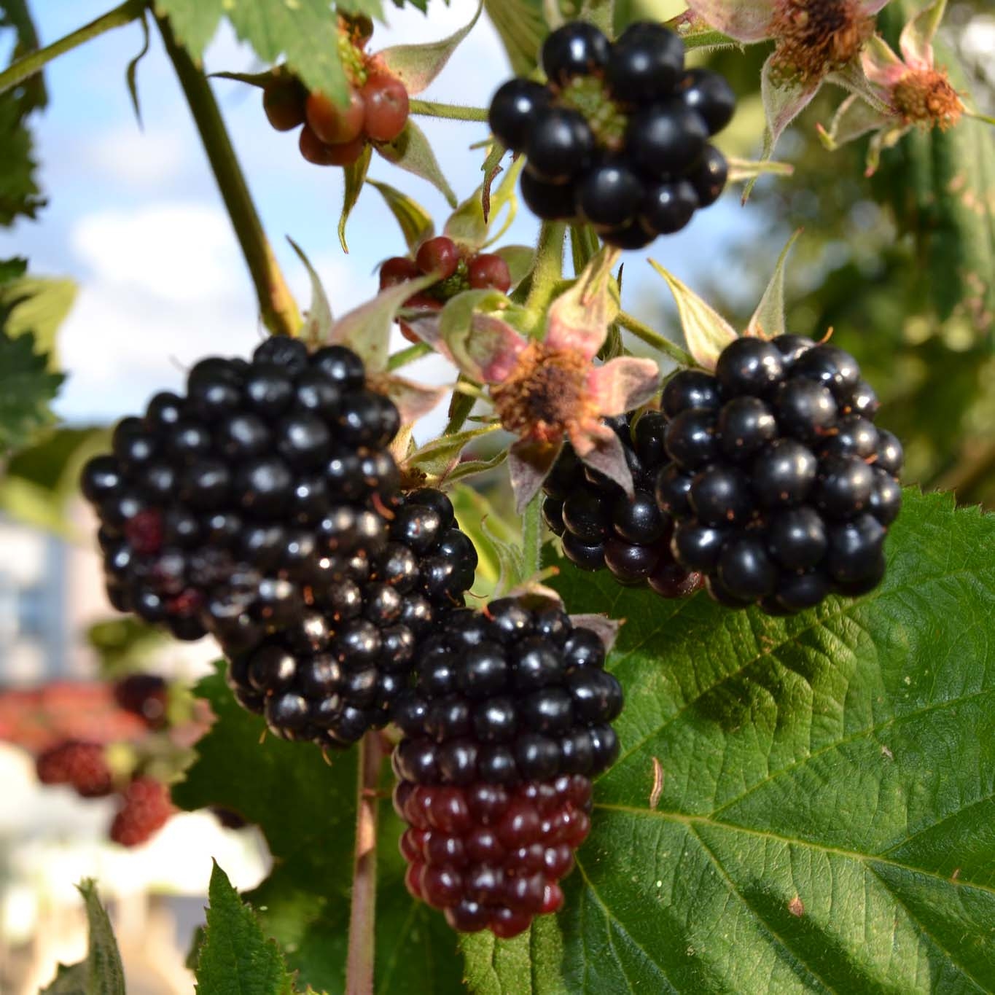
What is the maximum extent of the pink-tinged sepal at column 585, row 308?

1.0 centimetres

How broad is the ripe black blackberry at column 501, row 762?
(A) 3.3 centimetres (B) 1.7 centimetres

B

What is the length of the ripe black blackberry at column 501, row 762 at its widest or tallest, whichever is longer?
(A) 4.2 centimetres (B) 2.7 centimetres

B

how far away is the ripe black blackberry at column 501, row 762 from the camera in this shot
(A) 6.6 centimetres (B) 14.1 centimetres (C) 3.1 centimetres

B

